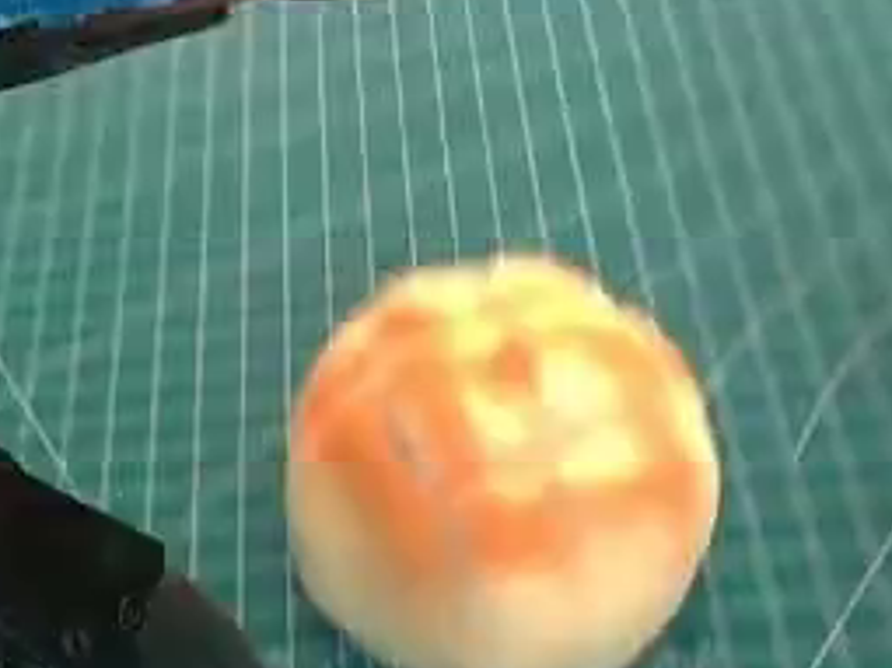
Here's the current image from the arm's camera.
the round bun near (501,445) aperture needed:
75 millimetres
